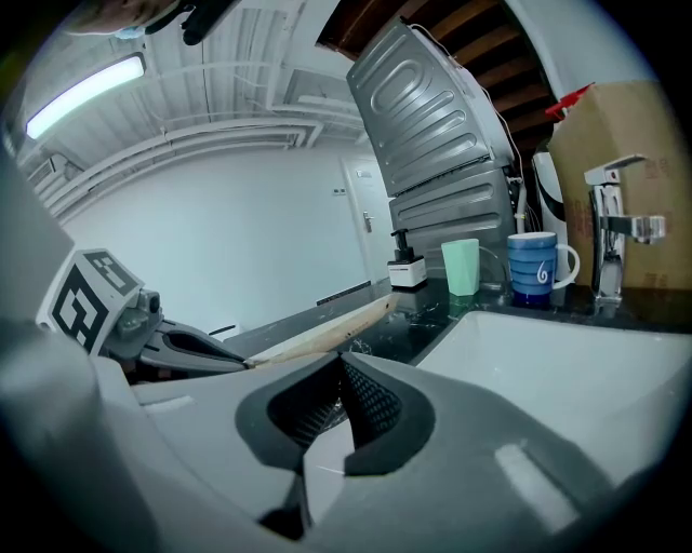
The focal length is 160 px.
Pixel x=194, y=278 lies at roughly 1.43m from the camera.
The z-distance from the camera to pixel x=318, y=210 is 2.07m.
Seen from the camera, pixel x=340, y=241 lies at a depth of 2.22m.
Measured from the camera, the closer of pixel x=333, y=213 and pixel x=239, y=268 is pixel x=239, y=268.
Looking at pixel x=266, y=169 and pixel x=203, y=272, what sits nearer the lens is pixel x=203, y=272.
